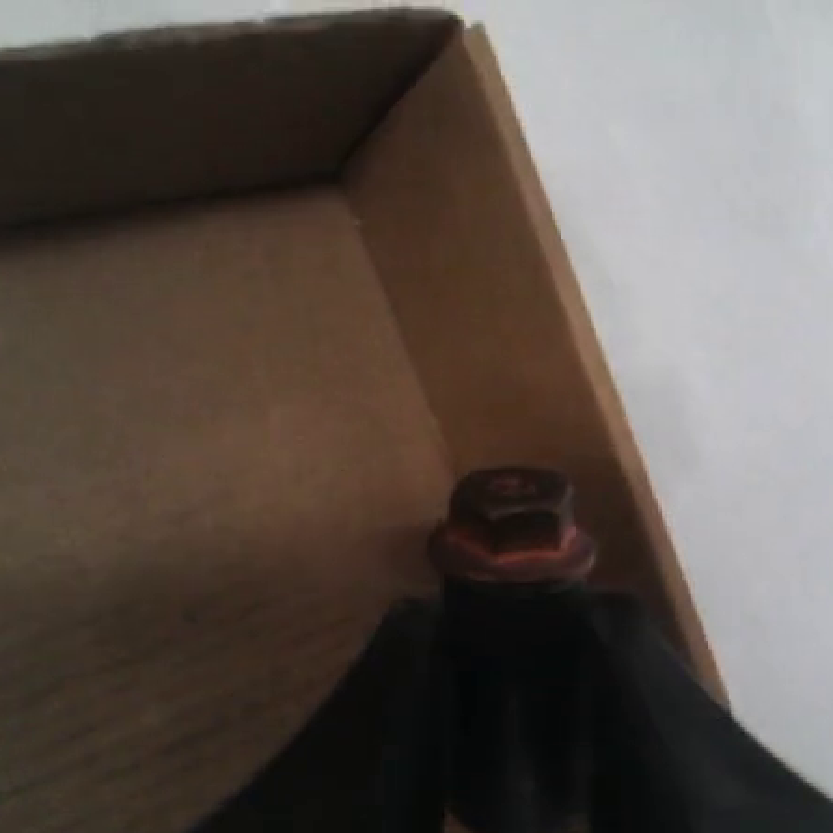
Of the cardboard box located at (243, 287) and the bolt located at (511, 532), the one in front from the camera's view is the bolt.
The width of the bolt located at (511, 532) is 16 mm.
